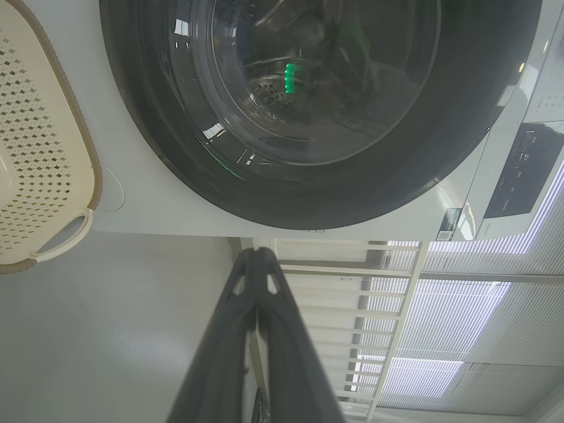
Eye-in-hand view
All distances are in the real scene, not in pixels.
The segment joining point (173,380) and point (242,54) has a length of 38.6 in.
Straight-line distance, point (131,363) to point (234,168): 24.2 in.
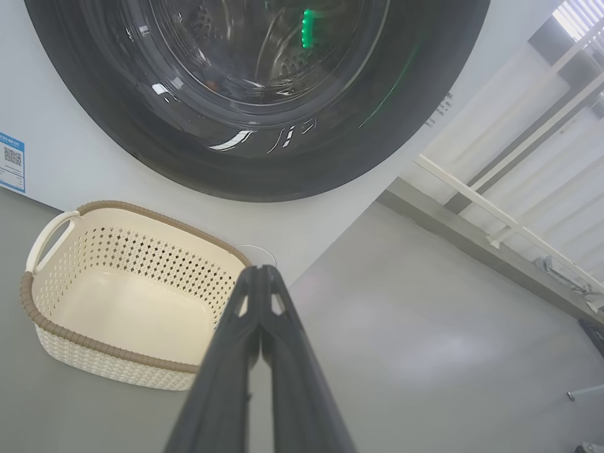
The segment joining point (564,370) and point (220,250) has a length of 57.9 in.
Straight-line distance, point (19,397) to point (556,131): 70.0 in.
